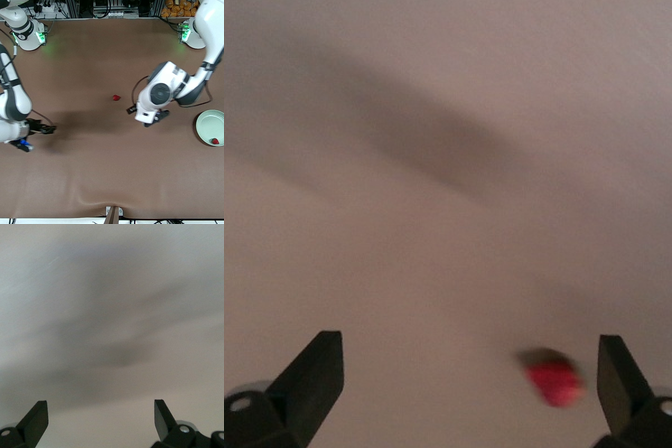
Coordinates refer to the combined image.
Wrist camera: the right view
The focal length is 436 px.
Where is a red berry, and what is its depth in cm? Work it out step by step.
Position in the image: (552, 382)
Edges: (540, 392), (574, 368)
Apparent size = sqrt((574 - 540)**2 + (392 - 368)**2) = 42 px
Real size ~ 2.9 cm
Distance = focal length * real size / apparent size = 436 * 2.9 / 42 = 30.1 cm
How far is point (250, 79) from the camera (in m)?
0.241
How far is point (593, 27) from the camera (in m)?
0.218
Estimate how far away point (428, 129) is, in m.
0.245
